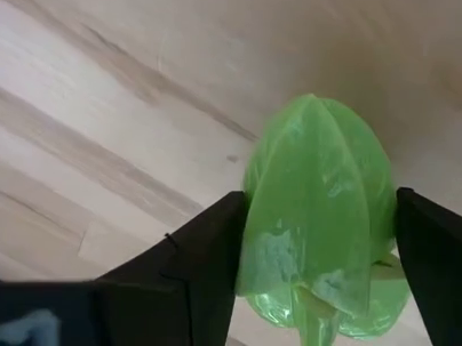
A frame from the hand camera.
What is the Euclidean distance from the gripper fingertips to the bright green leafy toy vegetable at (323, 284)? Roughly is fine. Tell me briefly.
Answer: About 26 mm.
